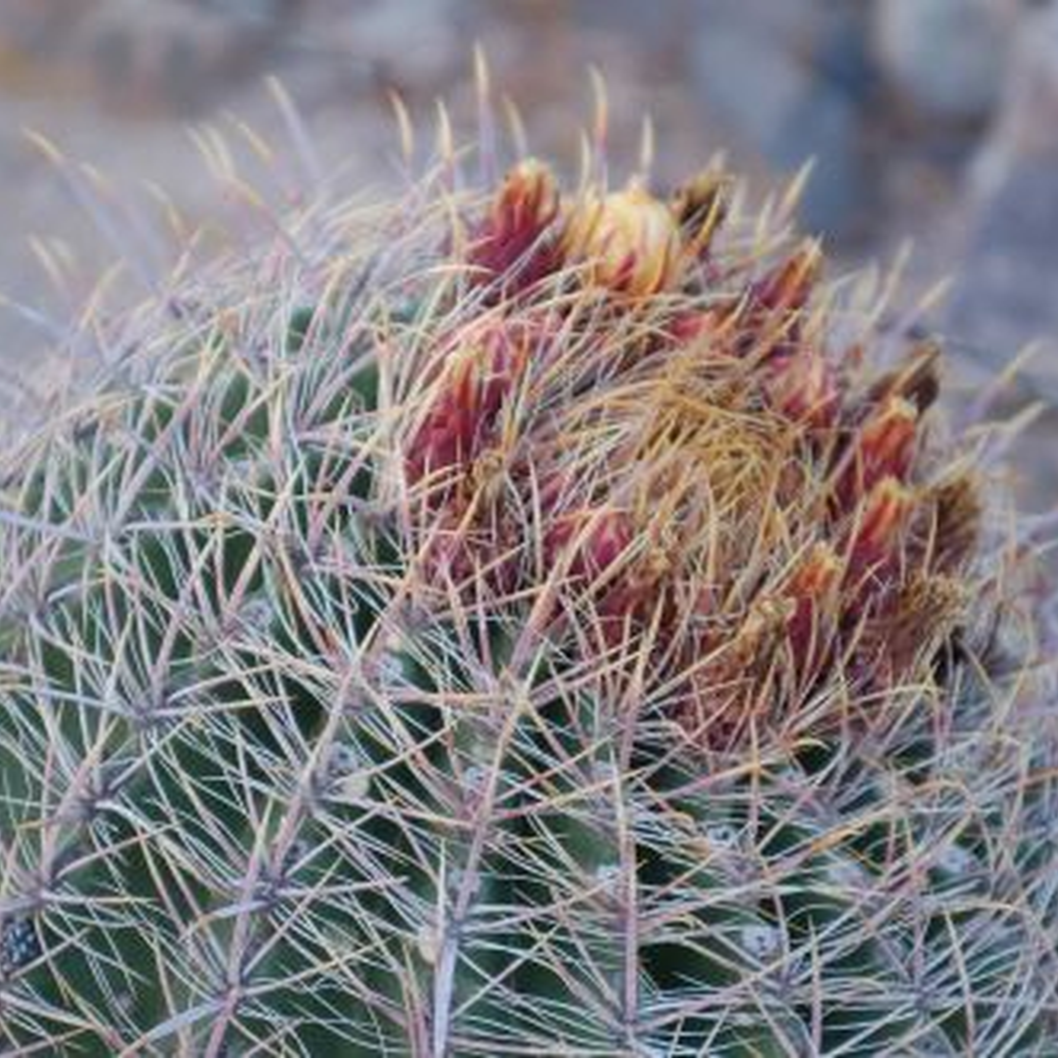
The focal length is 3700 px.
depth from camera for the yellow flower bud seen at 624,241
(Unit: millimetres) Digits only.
956
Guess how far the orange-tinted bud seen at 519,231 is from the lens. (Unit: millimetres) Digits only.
964
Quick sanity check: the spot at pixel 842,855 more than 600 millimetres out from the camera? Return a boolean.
true
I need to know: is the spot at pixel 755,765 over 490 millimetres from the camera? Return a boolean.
true
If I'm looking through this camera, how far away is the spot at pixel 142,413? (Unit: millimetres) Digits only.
950
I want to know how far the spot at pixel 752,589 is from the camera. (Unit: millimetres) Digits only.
918
